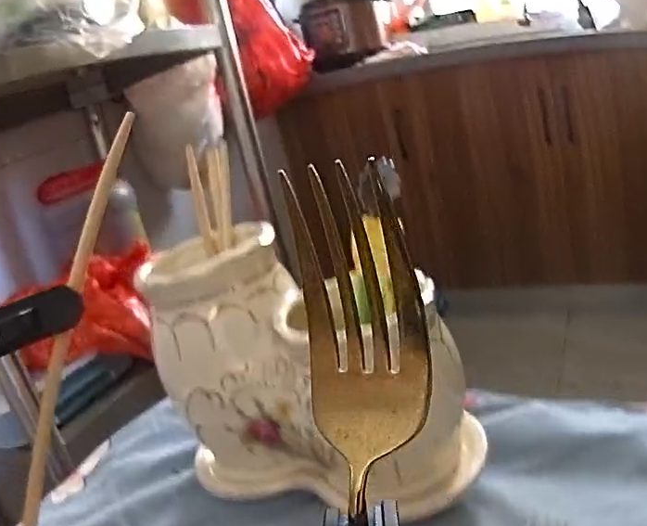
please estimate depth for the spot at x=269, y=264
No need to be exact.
Maybe 12 in.

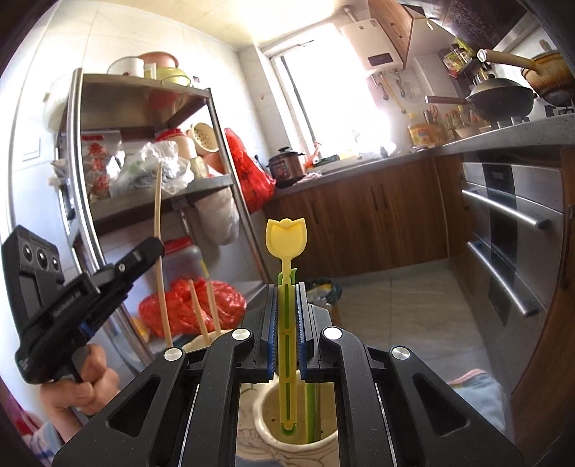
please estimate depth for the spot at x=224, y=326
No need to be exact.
Maybe 23 in.

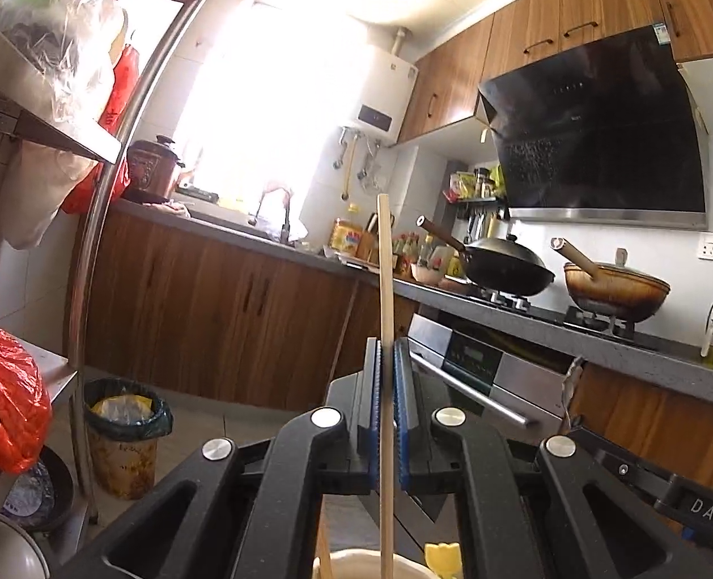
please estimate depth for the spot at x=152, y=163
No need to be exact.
Maybe 47 in.

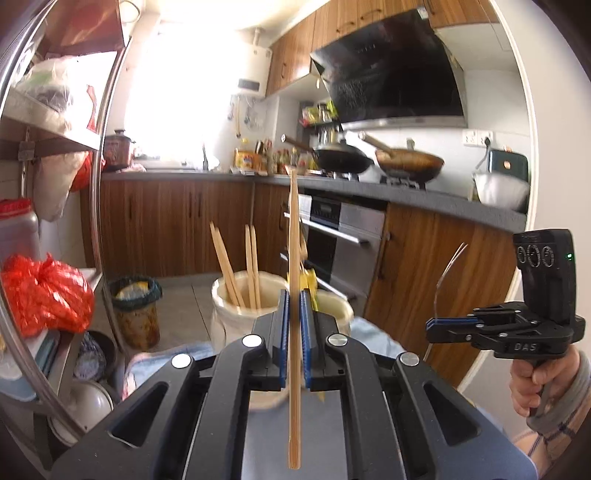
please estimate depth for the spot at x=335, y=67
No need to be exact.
Maybe 43 in.

